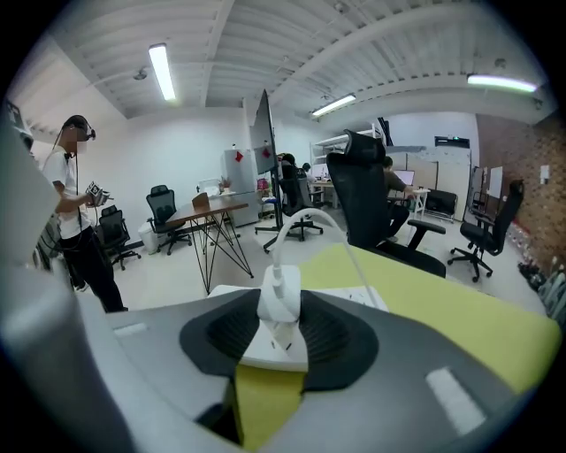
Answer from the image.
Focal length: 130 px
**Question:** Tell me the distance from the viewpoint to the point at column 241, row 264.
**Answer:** 4.8 ft.

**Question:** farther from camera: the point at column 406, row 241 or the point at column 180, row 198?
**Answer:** I'd go with the point at column 180, row 198.

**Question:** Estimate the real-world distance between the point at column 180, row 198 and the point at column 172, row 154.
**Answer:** It's about 3.0 ft.

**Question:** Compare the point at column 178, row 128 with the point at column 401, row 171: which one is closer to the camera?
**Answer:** Pretty sure it's the point at column 401, row 171.

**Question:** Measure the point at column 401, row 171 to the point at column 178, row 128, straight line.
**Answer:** approx 13.0 ft

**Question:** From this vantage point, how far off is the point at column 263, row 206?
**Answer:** That's 9.9 ft.

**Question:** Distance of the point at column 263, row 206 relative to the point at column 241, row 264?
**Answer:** Looks like 5.8 ft.

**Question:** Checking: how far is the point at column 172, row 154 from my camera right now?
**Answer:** About 6.5 ft.

